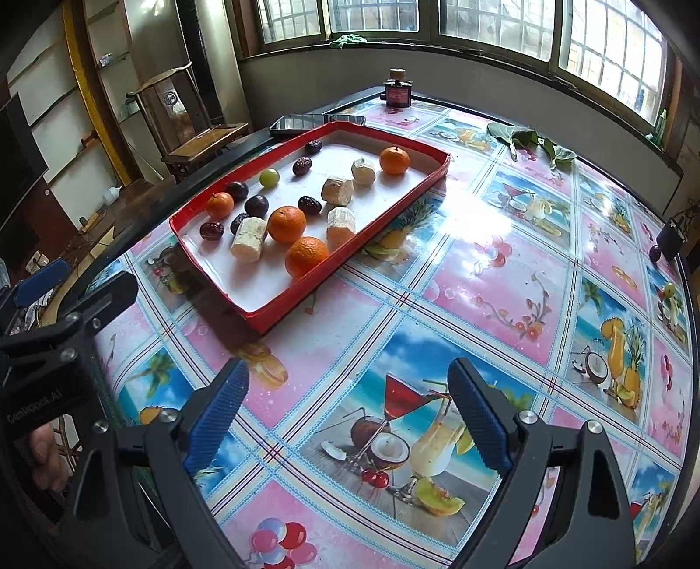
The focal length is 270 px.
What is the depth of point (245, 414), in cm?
16.2
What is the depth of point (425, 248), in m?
0.24
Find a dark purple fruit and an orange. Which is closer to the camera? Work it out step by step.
Dark purple fruit: at (256, 206), depth: about 26.6 cm
Orange: at (307, 251), depth: about 20.6 cm
Depths: 20.6 < 26.6
Closer: orange
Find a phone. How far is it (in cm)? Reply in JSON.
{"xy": [290, 123], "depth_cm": 42.1}
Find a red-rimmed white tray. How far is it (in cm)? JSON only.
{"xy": [261, 289], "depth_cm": 22.6}
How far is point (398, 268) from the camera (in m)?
0.23
